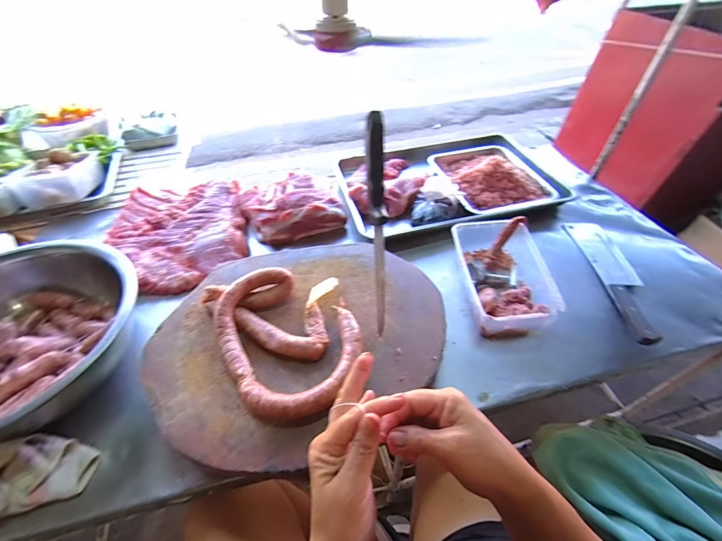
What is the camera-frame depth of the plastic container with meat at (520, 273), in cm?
66.9
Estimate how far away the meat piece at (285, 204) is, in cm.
84.2
